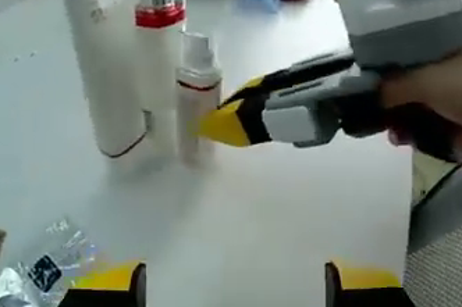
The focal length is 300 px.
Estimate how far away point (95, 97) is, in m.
0.184
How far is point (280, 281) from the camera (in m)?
0.184
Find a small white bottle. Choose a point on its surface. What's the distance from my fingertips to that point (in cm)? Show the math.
Where the fingertips would meet: pixel (221, 253), depth ≈ 12.4 cm
Small white bottle: pixel (199, 75), depth ≈ 20.4 cm
Forward = object depth - fingertip depth = 20.4 - 12.4 = 8.0 cm
Right of the fingertips ≈ -1.7 cm
Down from the fingertips ≈ -9.6 cm
Straight-line distance = √(forward² + right² + down²) = √(8.0² + (-1.7)² + (-9.6)²) = 12.6 cm
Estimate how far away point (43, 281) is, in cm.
16.1
